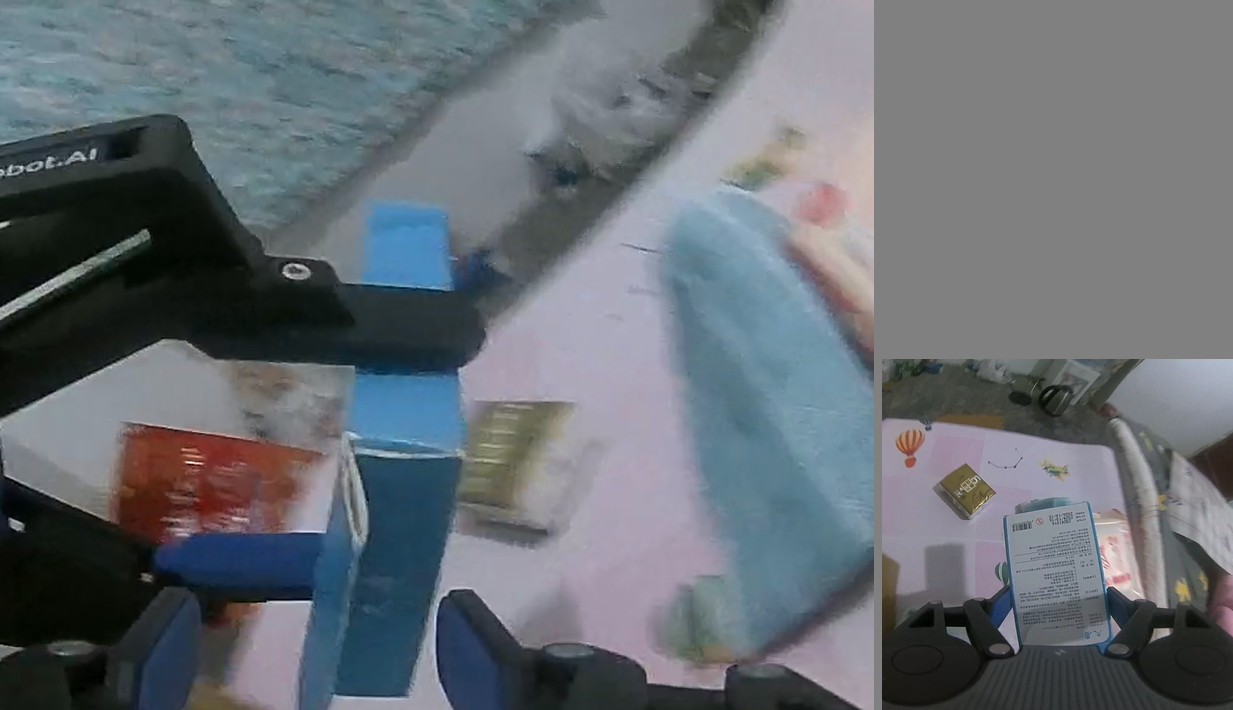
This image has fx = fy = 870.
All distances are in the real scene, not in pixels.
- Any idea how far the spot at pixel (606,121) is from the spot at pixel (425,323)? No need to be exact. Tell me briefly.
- roughly 149 cm
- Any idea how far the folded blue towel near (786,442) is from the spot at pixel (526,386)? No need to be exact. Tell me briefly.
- roughly 20 cm
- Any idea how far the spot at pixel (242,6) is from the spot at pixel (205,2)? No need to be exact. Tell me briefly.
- roughly 8 cm
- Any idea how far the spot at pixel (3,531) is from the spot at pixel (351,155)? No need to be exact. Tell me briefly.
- roughly 180 cm
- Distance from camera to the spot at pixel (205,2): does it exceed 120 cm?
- yep
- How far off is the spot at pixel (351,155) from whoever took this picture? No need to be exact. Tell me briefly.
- Somewhere near 192 cm.
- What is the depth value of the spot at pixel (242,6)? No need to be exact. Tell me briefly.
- Close to 173 cm.
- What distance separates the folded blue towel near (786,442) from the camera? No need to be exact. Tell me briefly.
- 26 cm, roughly.
